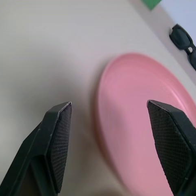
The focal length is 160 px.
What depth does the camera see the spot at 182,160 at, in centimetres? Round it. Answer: 6 cm, roughly.
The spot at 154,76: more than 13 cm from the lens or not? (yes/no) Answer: Yes.
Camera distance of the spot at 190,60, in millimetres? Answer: 428 mm from the camera.
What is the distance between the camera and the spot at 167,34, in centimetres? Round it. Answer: Its depth is about 44 cm.
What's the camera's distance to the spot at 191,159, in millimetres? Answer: I'd estimate 60 mm.
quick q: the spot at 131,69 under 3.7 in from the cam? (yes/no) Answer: No.
